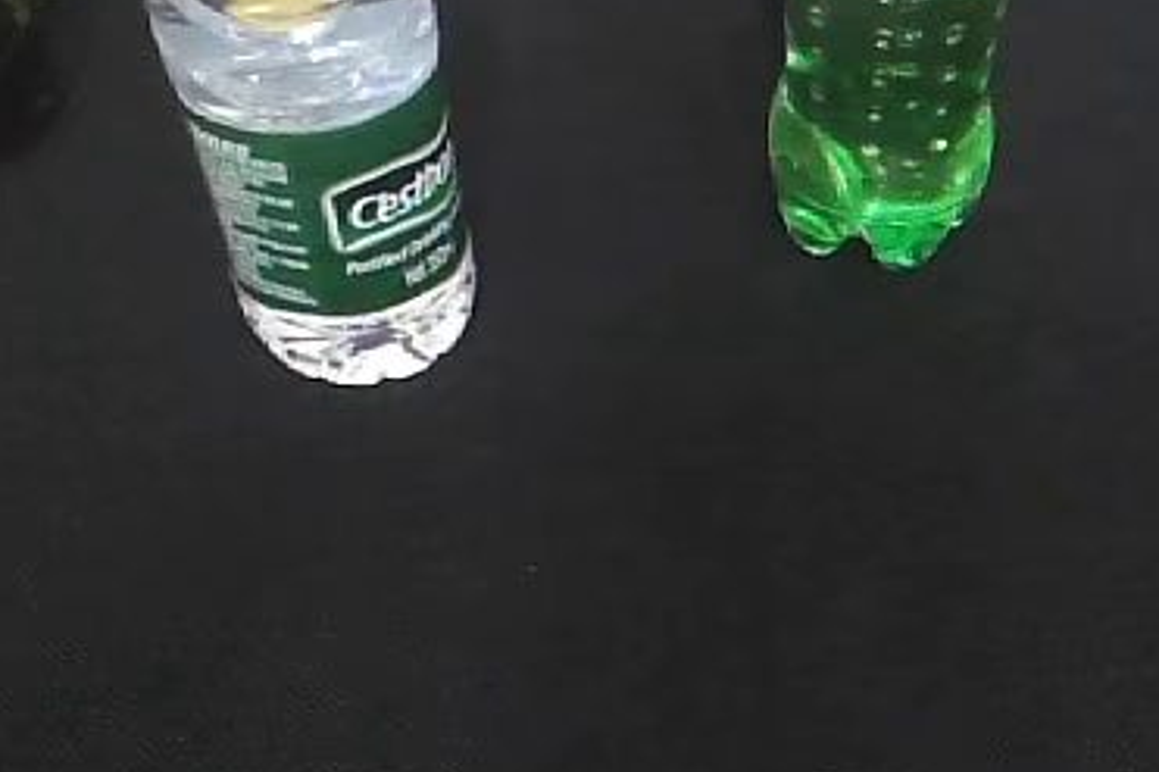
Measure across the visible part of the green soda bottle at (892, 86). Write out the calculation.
True size ~ 5.0 cm
Endpoints: (782, 80), (988, 92)
Apparent size = sqrt((988 - 782)**2 + (92 - 80)**2) = 206 px
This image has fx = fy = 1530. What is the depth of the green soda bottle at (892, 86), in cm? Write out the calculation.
Distance from the camera = focal length * true size / apparent size = 1530 * 5.0 / 206 = 37.1 cm
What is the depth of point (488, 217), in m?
0.41
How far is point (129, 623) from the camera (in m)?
0.33
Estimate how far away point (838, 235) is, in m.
0.40
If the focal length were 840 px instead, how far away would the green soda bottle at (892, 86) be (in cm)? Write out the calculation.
Distance from the camera = focal length * true size / apparent size = 840 * 5.0 / 206 = 20.4 cm
